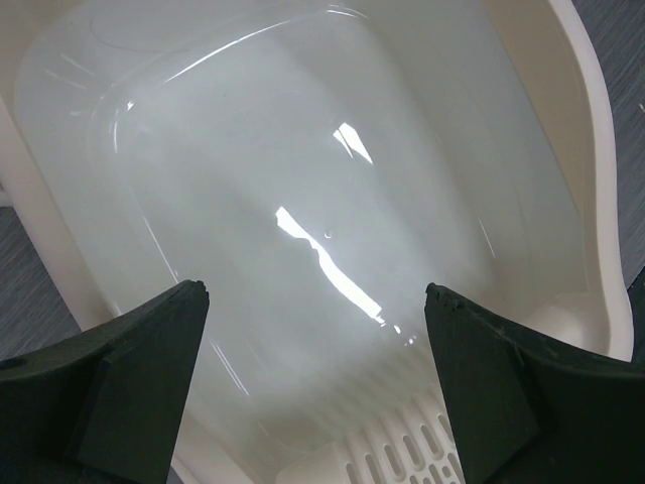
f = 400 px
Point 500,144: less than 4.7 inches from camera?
no

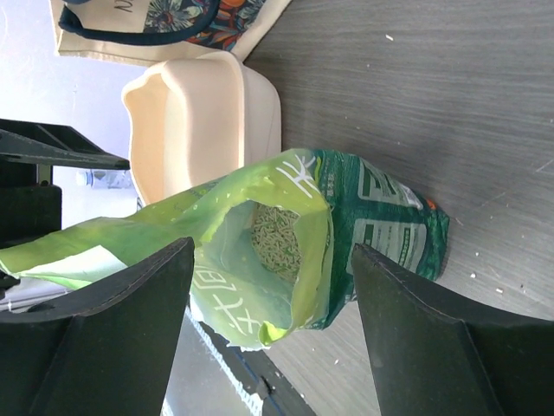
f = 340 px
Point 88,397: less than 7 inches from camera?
yes

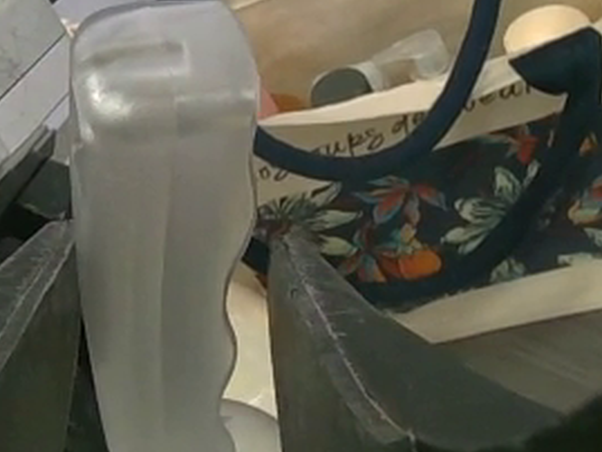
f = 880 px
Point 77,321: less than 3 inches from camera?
no

